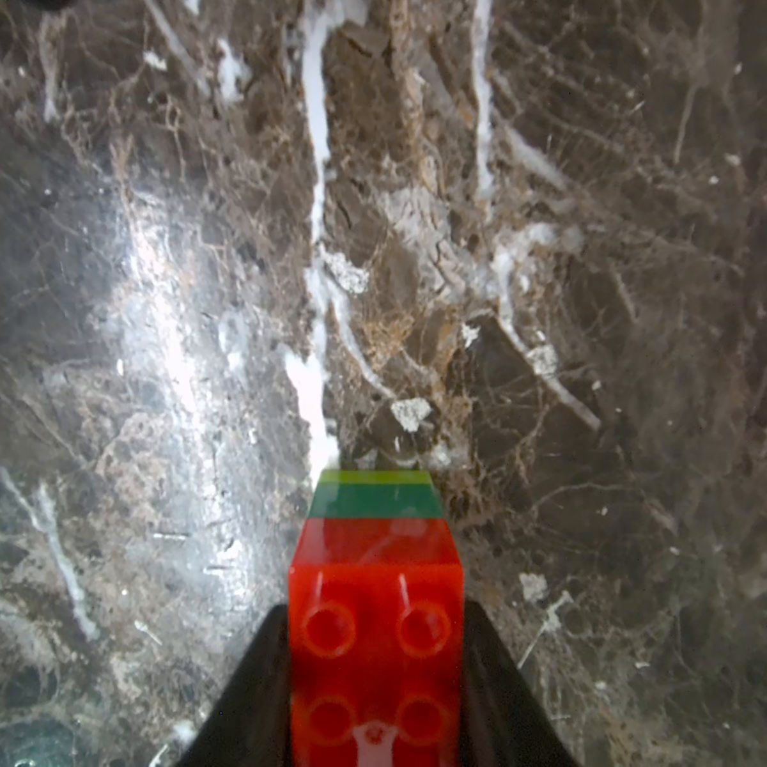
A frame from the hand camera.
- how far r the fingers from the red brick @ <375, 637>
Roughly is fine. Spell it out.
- Seventeen millimetres.
